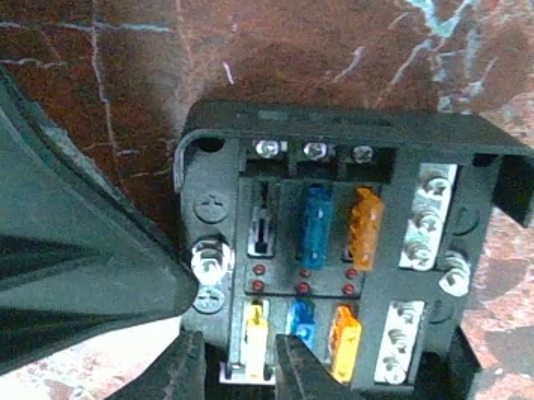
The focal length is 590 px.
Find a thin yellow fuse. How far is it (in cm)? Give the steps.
Position in the image: (367, 209)
Opposite edges: (357, 270), (370, 190)
Apparent span = √((370 - 357)² + (270 - 190)²) = 81 px
Real span ≈ 2.0 cm
Depth = focal length × real span / apparent span = 590 × 2.0 / 81 = 14.6 cm
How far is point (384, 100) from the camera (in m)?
0.160
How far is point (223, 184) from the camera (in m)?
0.147
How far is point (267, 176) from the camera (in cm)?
14.4
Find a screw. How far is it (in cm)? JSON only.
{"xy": [361, 152], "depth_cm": 14.7}
